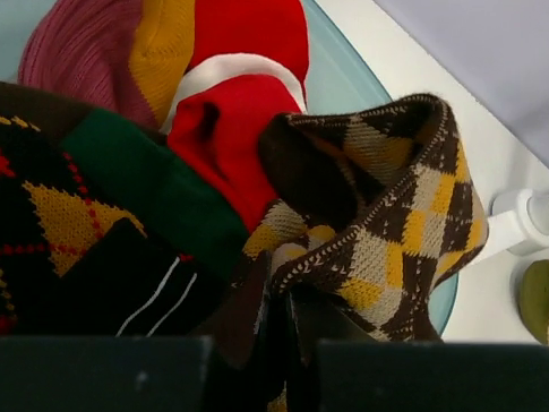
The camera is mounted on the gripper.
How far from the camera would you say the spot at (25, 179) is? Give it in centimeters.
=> 11.4 centimeters, roughly.
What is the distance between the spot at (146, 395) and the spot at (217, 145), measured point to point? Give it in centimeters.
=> About 13.8 centimeters apart.
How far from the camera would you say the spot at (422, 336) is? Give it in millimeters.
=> It's about 120 millimeters away.
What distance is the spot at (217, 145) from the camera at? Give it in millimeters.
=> Roughly 165 millimeters from the viewpoint.
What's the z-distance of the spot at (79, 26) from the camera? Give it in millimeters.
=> Looks like 164 millimeters.
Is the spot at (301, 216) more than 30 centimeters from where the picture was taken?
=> No.
